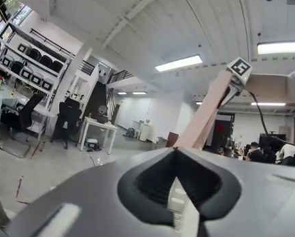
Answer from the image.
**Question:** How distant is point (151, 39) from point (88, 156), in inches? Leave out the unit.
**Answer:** 120.8

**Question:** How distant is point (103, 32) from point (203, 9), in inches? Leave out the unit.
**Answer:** 96.9

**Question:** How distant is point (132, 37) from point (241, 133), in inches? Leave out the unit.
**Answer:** 220.8

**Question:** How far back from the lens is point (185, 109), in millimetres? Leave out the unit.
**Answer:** 4107

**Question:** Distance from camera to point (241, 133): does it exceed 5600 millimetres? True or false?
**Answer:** false

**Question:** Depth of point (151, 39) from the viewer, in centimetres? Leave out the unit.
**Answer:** 189.5

